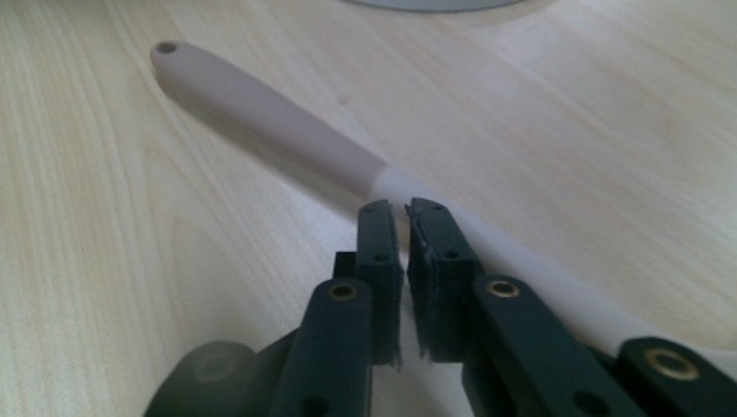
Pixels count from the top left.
At what distance from the camera does the spot at (459, 153) appear?
14.6cm

what is distance of the spot at (372, 91) to the camera
16.5cm

Which lies at the greater depth: the spot at (715, 21) or the spot at (252, 343)?
the spot at (715, 21)

the spot at (699, 292) vs the spot at (692, 46), which is further away
the spot at (692, 46)

